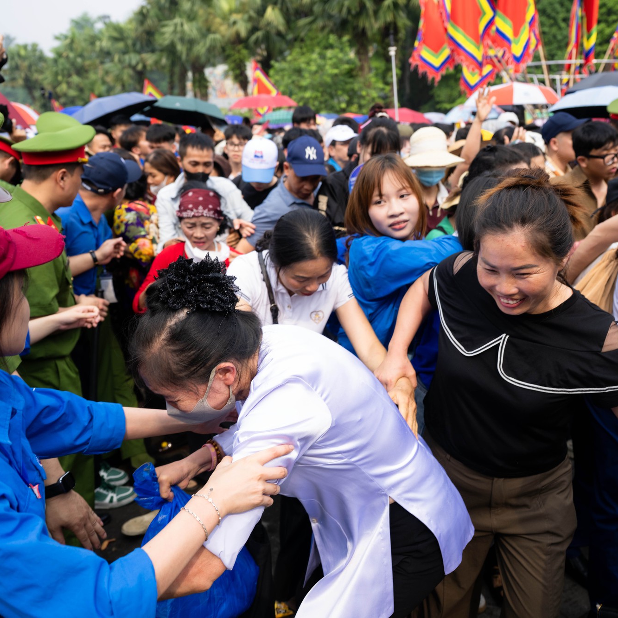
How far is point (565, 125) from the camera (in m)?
3.08
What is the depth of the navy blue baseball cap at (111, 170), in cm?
245.0
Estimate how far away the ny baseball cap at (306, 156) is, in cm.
268.0
